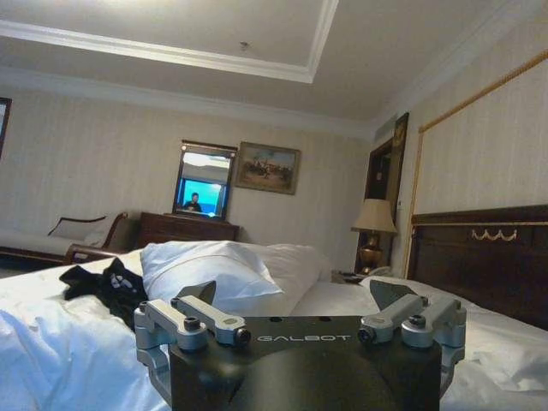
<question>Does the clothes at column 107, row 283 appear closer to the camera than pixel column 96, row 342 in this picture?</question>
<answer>No.</answer>
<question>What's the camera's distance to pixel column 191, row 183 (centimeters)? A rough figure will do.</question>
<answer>435 cm.</answer>
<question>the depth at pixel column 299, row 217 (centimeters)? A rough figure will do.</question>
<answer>440 cm.</answer>
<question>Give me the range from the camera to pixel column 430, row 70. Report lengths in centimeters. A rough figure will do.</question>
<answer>287 cm.</answer>
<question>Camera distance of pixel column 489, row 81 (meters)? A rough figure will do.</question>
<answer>2.07 m.</answer>
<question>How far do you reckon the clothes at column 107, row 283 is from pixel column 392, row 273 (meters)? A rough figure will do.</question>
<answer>2.60 m.</answer>
